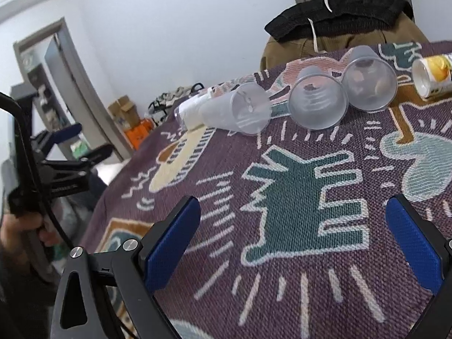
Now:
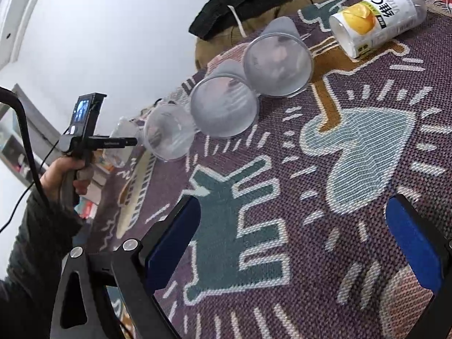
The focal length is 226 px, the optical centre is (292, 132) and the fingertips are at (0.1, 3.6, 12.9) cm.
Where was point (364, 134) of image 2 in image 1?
[431, 152]
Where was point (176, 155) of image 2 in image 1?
[245, 132]
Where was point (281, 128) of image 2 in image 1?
[363, 134]
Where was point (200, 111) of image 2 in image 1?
[296, 100]
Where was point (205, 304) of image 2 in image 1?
[270, 265]
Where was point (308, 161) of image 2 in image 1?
[387, 161]
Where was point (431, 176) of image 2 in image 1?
out of view
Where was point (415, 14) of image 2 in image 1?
out of view
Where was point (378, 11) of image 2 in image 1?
out of view
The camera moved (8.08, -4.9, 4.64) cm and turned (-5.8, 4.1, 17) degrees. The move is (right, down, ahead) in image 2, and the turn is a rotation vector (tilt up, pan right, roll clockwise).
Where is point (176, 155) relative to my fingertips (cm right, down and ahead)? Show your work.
In image 1: (245, 132)
Lens distortion: too large to triangulate
Depth ≈ 32.3 cm
Right of the camera ≈ -18.5 cm
Down from the camera ≈ 3.7 cm
From the fingertips = (right, down, depth) − fingertips = (-18.5, 3.7, 32.3) − (0.1, 3.6, 12.9) = (-18.6, 0.1, 19.4) cm
Would closing now pinch that exact spot? no
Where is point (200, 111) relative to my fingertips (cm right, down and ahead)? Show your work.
In image 1: (296, 100)
Lens distortion: too large to triangulate
Depth ≈ 26.4 cm
Right of the camera ≈ -11.5 cm
Down from the camera ≈ -2.6 cm
From the fingertips = (right, down, depth) − fingertips = (-11.5, -2.6, 26.4) − (0.1, 3.6, 12.9) = (-11.6, -6.2, 13.5) cm
Would closing now pinch that exact spot? no
